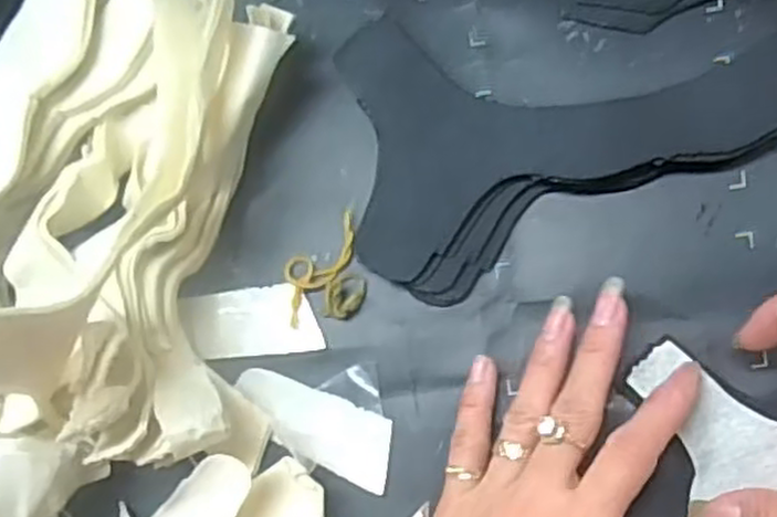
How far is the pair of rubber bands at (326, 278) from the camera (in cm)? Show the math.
Edge pixels: (346, 213), (345, 321)
Physical size ≈ 4.3 cm
Apparent size = √((346 − 345)² + (321 − 213)²) = 108 px
Focal length ≈ 820 px
Distance = focal length × physical size ÷ apparent size = 820 × 4.3 ÷ 108 = 32.6 cm
